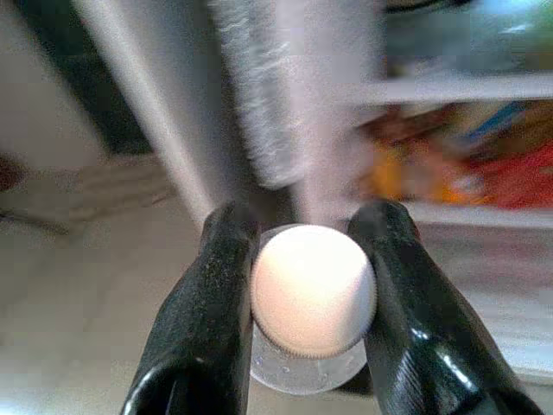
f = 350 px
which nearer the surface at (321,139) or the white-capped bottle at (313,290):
the white-capped bottle at (313,290)
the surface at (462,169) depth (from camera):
519mm
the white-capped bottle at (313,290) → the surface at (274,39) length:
234mm
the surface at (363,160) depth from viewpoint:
528mm
